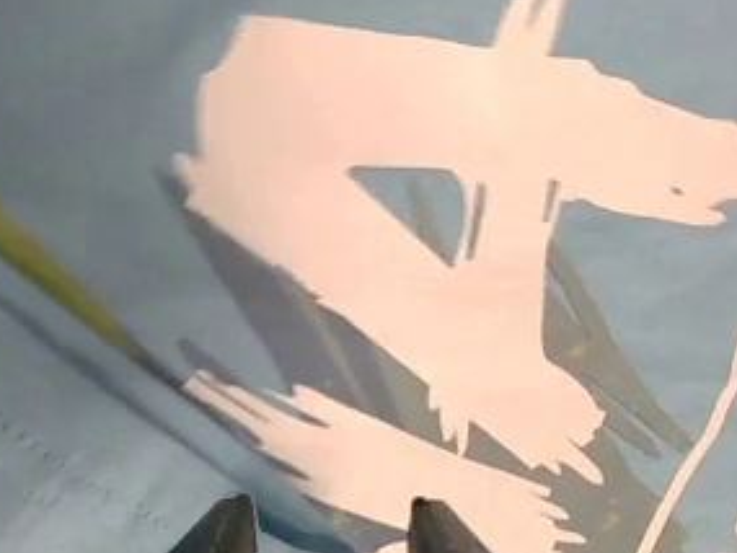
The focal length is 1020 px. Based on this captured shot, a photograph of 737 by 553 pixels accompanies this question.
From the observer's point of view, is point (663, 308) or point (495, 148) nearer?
point (495, 148)

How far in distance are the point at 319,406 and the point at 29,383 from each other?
2.06 inches

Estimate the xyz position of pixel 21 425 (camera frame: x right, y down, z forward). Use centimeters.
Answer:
(-5.6, 2.4, 16.0)

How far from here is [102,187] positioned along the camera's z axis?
0.152m

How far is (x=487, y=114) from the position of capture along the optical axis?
0.575ft

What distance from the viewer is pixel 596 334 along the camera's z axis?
207mm

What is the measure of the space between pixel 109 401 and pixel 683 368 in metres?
0.125

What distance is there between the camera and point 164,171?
6.08 inches

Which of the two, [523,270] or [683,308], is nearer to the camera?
[523,270]

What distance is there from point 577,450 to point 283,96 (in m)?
0.107

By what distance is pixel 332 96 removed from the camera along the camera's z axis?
0.162m

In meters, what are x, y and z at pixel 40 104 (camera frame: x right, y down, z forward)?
(-0.046, -0.024, 0.143)

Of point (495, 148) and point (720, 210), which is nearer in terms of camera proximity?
point (495, 148)

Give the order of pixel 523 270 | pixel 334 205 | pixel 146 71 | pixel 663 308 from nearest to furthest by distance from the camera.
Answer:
1. pixel 146 71
2. pixel 334 205
3. pixel 523 270
4. pixel 663 308

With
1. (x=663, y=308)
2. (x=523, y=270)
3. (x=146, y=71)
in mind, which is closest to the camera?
(x=146, y=71)

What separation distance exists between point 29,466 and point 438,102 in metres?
0.090

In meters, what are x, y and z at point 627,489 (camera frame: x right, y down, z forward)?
(0.060, 0.049, 0.232)

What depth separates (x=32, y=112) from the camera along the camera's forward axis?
0.143 meters

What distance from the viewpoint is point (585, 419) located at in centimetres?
21.6

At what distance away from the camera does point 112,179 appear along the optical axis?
0.152m

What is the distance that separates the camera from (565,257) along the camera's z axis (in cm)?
19.5

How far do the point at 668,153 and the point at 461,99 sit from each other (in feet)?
0.157
